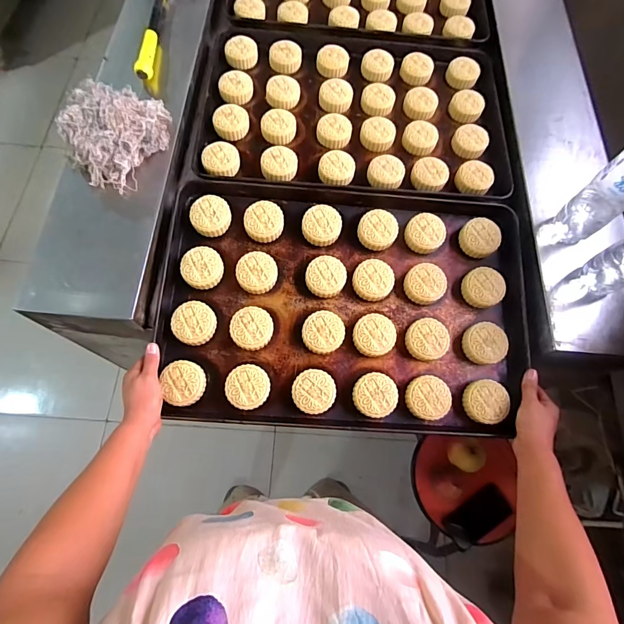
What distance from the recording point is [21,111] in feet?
5.569

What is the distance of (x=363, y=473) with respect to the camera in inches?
52.91

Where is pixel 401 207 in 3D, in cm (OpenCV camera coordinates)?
(15.7, -18.5, 66.6)

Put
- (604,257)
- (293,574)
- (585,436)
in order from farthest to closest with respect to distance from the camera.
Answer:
(585,436)
(604,257)
(293,574)

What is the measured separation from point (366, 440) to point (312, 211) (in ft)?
3.264

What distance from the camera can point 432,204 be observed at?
0.670m

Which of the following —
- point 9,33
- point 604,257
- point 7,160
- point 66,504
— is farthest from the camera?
point 9,33

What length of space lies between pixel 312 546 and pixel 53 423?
1.469m

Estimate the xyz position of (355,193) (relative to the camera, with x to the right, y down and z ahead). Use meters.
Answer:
(0.077, -0.210, 0.670)

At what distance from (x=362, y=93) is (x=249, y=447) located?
112.2 centimetres

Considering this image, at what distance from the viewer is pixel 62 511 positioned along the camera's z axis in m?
0.377

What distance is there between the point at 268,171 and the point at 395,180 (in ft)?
0.771

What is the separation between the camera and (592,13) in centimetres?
157.1

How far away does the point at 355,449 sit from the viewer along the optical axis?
4.502 ft

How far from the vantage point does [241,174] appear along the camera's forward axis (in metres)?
0.738

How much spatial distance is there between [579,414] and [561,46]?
858 millimetres

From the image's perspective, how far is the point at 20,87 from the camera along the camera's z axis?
1717 mm

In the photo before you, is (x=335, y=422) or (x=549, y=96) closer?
(x=335, y=422)

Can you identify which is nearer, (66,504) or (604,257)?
(66,504)

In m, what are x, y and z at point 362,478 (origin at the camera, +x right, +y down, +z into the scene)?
(0.179, 0.592, 1.340)

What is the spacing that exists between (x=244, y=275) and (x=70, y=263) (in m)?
0.278

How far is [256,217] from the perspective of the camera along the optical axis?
635mm

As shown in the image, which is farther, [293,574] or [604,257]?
[604,257]
